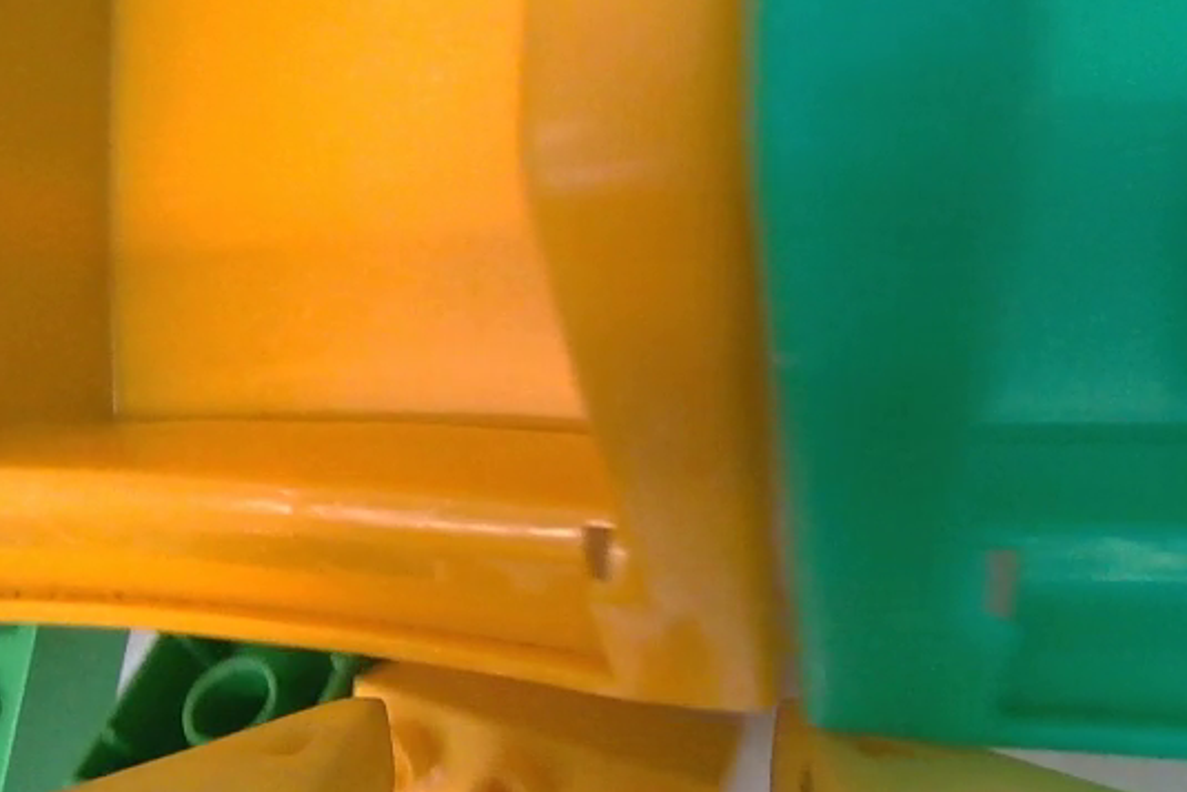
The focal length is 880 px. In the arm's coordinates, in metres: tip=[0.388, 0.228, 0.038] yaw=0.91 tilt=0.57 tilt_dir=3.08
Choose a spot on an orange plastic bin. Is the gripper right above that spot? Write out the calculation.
Orange plastic bin: pixel (333, 205)
Spot straight below the gripper: (605, 719)
Error right in the picture ≈ -0.045 m
Error up in the picture ≈ 0.065 m
Picture right, in the arm's axes = (cos(yaw), sin(yaw)) = (cos(0.91), sin(0.91)) = (0.614, 0.790)
Picture up, in the arm's axes = (-sin(yaw), cos(yaw)) = (-0.790, 0.614)
Move = error right · picture right + error up · picture up = -0.045 · (0.614, 0.790) + 0.065 · (-0.790, 0.614) = (-0.079, 0.004) m
Goal = tip + move = (0.388, 0.228) + (-0.079, 0.004) = (0.309, 0.232) m
Distance to move = √((-0.079)² + 0.004²) = 0.079 m
Lined up (within 0.02 m)? 0.079 ≥ 0.02, so no
